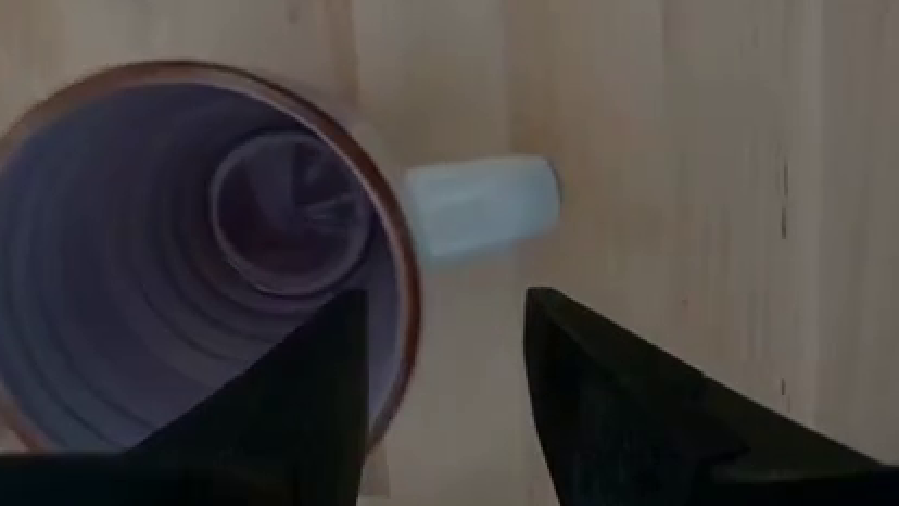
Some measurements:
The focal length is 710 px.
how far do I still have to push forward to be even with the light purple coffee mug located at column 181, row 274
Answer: about 8.1 centimeters
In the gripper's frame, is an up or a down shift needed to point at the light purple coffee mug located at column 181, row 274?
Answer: down
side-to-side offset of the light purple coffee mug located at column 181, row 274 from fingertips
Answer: 6.9 centimeters to the left
